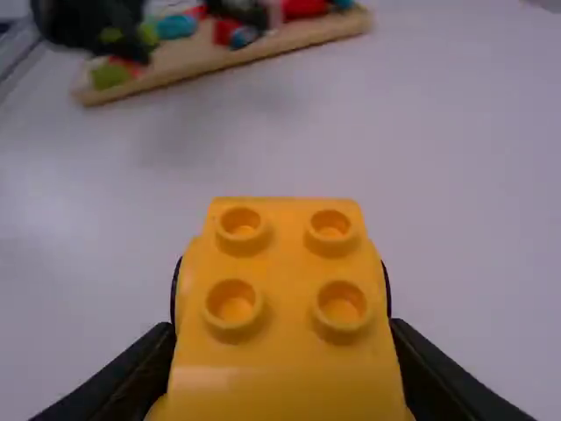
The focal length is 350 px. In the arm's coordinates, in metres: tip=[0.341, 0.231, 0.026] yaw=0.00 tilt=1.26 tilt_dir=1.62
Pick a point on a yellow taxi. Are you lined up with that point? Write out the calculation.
Yellow taxi: at (284, 338)
Spot straight below the gripper: (284, 340)
Error right in the image ~ 0.004 m
Error up in the image ~ -0.013 m
Image right, in the arm's axes = (cos(yaw), sin(yaw)) = (cos(0.00), sin(0.00)) = (1.000, 0.000)
Image up, in the arm's axes = (-sin(yaw), cos(yaw)) = (0.000, 1.000)
Move = error right * image right + error up * image up = 0.004 * (1.000, 0.000) + (-0.013) * (0.000, 1.000) = (0.004, -0.013) m
New position = tip + move = (0.341, 0.231) + (0.004, -0.013) = (0.345, 0.218) m
Length of the move = sqrt(0.004**2 + (-0.013)**2) = 0.014 m
Lined up (within 0.02 m)? 0.014 < 0.02, so yes
